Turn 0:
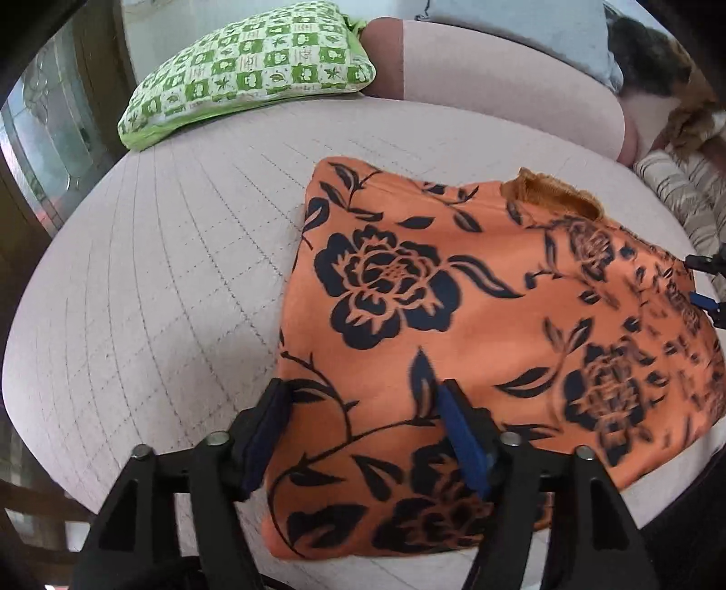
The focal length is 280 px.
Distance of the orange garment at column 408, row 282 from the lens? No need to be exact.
142 mm.
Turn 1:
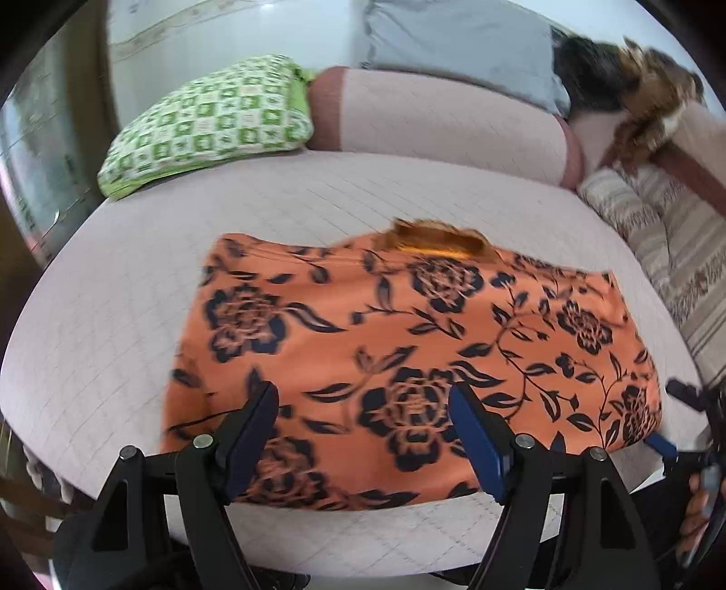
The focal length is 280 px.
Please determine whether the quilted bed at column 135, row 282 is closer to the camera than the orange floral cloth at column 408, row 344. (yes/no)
No.
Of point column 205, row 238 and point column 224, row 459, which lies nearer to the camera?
Point column 224, row 459.
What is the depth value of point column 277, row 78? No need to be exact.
444 mm.
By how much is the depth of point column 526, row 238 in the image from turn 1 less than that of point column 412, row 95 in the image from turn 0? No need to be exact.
68 mm.
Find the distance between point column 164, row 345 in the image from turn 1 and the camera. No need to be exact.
222 mm.
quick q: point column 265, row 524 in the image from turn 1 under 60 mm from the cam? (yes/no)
No.
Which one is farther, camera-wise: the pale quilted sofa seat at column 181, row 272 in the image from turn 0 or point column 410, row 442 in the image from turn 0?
The pale quilted sofa seat at column 181, row 272 in the image from turn 0.
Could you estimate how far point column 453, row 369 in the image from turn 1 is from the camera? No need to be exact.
199 mm.
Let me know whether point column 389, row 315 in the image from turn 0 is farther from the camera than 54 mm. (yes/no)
Yes.
